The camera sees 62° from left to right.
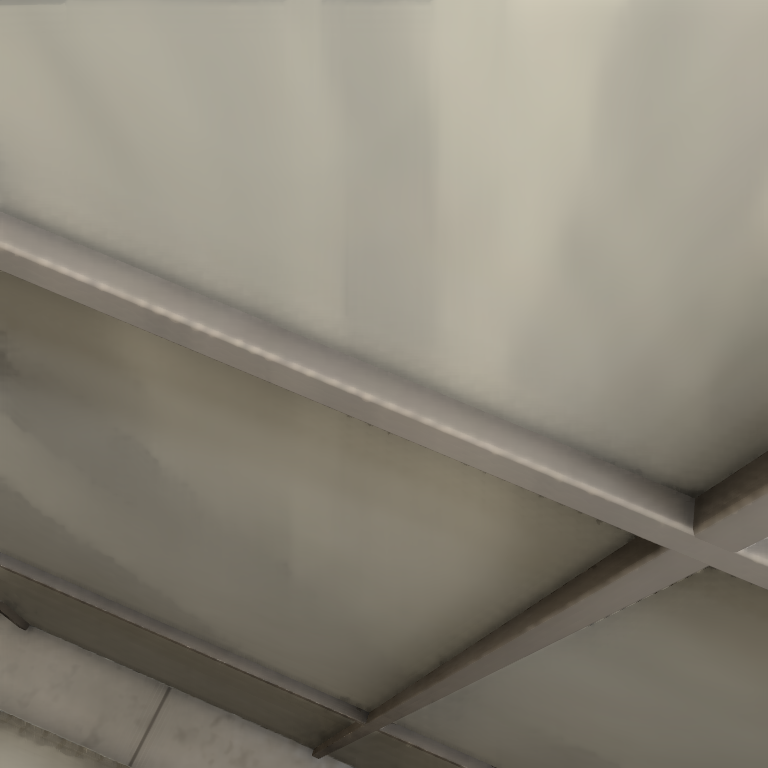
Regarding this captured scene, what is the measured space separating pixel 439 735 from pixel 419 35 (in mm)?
690

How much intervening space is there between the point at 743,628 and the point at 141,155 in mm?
275

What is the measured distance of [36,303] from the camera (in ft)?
0.82

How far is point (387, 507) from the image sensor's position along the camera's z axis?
0.28 meters

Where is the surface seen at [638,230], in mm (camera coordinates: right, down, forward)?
(54, -32, 136)

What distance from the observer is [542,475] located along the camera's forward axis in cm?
19.9

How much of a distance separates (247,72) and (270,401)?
131 millimetres

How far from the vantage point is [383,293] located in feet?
0.58

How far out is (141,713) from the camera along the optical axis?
117.7 cm

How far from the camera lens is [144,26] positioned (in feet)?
0.46

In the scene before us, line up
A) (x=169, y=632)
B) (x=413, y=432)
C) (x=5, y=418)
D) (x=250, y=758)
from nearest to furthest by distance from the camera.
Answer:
1. (x=413, y=432)
2. (x=5, y=418)
3. (x=169, y=632)
4. (x=250, y=758)

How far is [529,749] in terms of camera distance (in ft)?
1.86

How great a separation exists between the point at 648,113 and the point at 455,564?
0.23 meters

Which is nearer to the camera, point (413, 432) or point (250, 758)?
point (413, 432)

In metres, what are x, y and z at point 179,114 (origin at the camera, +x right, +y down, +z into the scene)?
(-0.049, -0.065, 0.154)

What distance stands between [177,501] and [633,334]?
11.54 inches

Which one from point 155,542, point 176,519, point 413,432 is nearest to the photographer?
point 413,432

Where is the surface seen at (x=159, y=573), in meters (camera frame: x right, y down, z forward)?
(-0.185, 0.156, 0.530)

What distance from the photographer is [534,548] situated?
266 millimetres

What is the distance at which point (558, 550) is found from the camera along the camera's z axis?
0.26 meters

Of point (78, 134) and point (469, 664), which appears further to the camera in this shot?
point (469, 664)

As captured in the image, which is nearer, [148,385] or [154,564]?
[148,385]

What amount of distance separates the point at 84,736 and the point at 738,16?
1.38 m
